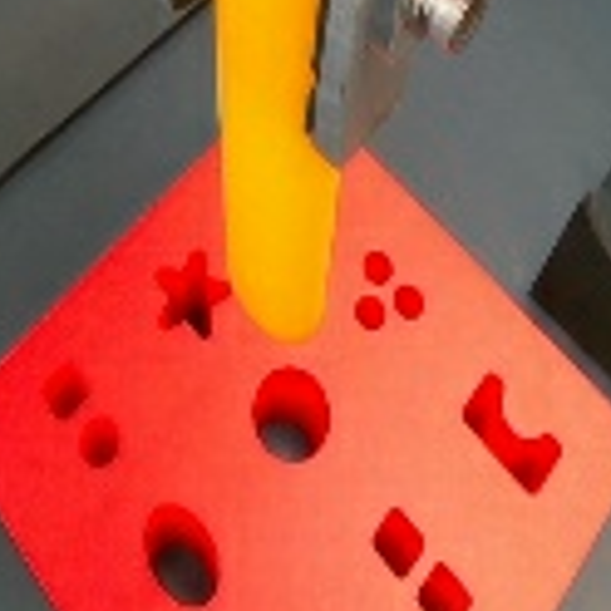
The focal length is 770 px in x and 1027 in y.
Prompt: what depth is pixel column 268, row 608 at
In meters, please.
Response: Roughly 0.333 metres

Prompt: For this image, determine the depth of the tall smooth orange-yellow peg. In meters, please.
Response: Roughly 0.149 metres

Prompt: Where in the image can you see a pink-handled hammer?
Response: I can't spot any pink-handled hammer.

